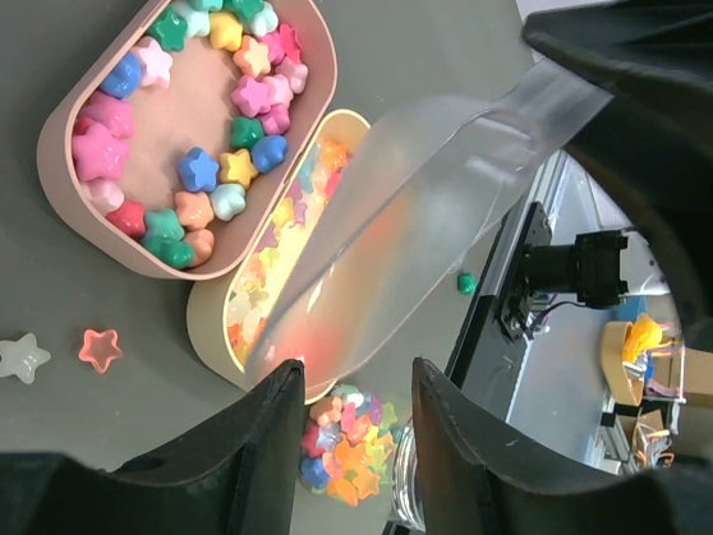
Input: Should the hand be moved left or right to match up with the tan tray located at (x=180, y=118)?
Output: left
Input: How much approach distance remains between the fingertips and the tan tray located at (x=180, y=118) (meters)? Just the number.
Output: 0.172
